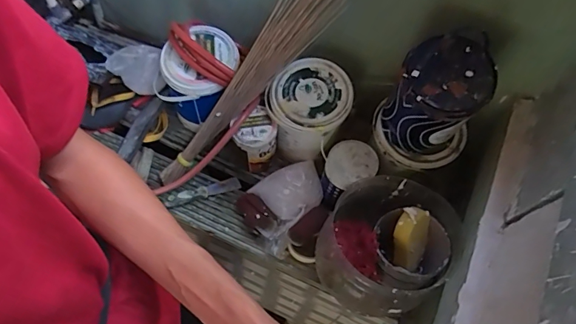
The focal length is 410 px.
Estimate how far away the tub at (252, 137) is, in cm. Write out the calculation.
Edges: (243, 121), (269, 162)
Actual size across the view ≈ 11.5 cm
Size in pixels = √((269 - 243)² + (162 - 121)²) = 49 px
Depth = focal length · actual size / size in pixels = 410 · 11.5 / 49 = 96.2 cm
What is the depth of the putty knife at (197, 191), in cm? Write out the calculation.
Edges: (164, 203), (239, 181)
Actual size across the view ≈ 19.6 cm
Size in pixels = √((239 - 164)² + (203 - 181)²) = 78 px
Depth = focal length · actual size / size in pixels = 410 · 19.6 / 78 = 103.0 cm
